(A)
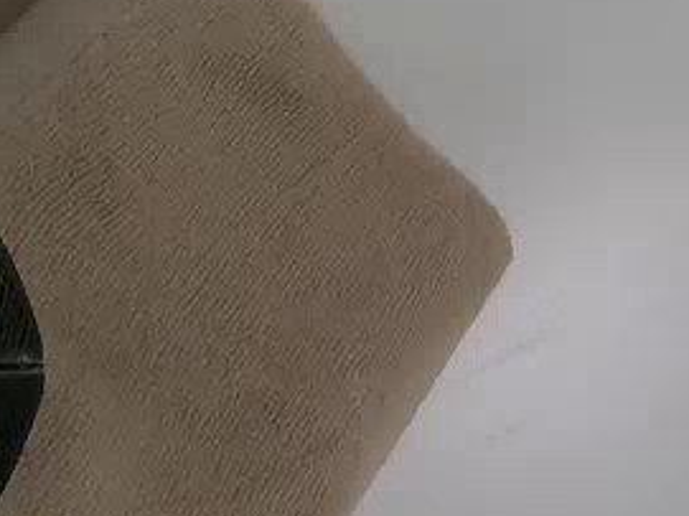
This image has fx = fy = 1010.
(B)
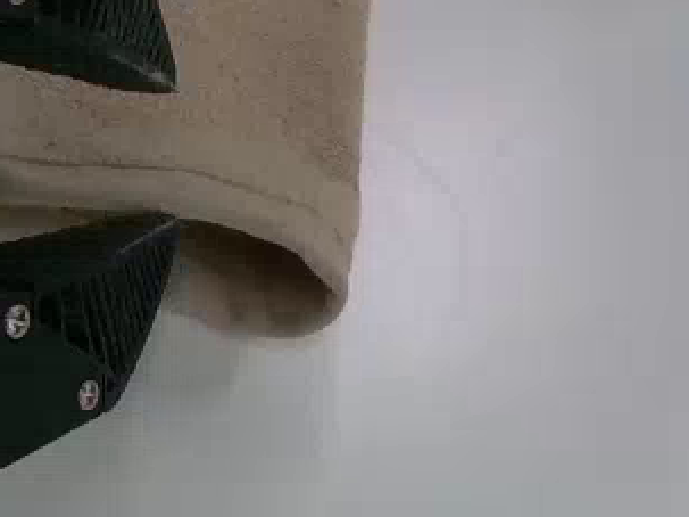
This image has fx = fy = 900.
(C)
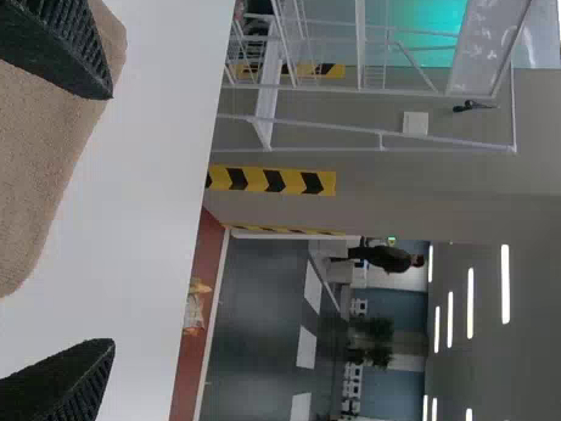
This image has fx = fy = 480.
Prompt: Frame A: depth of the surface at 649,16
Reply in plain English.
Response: Along the camera's viewing axis, the surface at 649,16 is 0.465 m out.

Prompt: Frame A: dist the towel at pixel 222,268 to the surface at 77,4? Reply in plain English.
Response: Between the towel at pixel 222,268 and the surface at 77,4, the distance is 0.078 m.

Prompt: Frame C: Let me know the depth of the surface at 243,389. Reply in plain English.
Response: Along the camera's viewing axis, the surface at 243,389 is 4.062 m out.

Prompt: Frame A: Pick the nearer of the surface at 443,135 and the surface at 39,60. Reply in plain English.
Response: Of the surface at 39,60 and the surface at 443,135, the one nearer the lens is the surface at 39,60.

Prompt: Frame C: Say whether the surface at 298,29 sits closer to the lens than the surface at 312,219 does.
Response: yes

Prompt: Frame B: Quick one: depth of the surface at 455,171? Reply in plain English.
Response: The depth of the surface at 455,171 is 0.354 m.

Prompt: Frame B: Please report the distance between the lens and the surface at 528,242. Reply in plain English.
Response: Along the camera's viewing axis, the surface at 528,242 is 0.365 m out.

